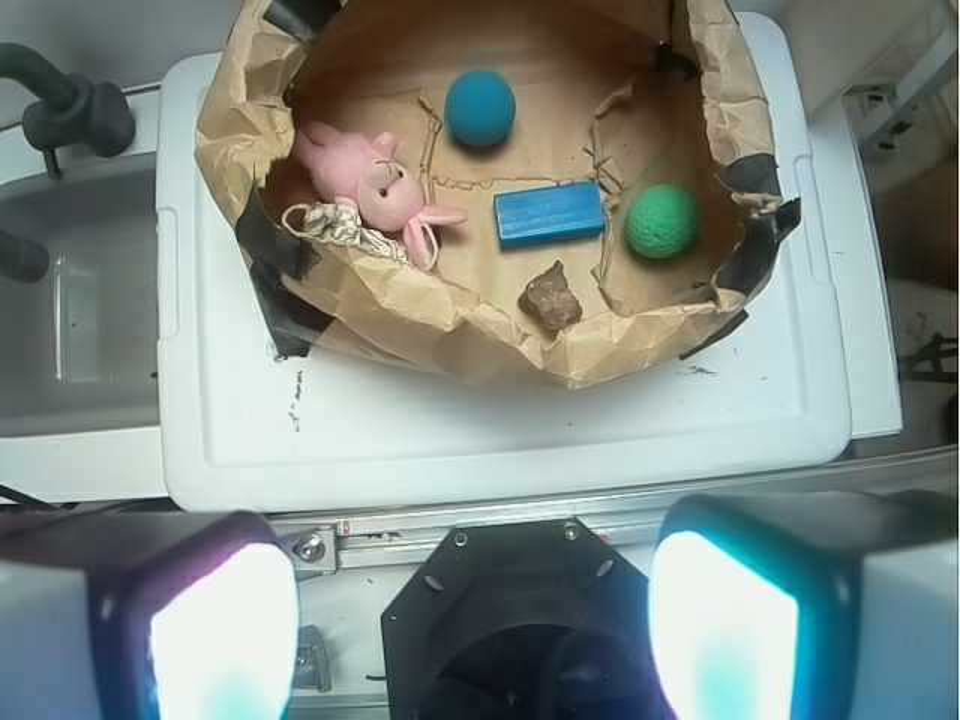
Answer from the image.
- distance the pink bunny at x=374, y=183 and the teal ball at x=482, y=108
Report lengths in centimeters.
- 7.9 centimeters or so.
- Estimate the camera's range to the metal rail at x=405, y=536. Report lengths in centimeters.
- I'd say 28.5 centimeters.
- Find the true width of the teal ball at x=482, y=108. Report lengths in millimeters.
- Maybe 41 millimeters.
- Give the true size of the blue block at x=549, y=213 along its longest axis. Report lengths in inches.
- Maybe 2.4 inches.
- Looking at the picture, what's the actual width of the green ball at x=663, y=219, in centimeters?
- I'd put it at 3.8 centimeters.
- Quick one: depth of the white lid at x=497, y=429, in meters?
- Depth: 0.289 meters.
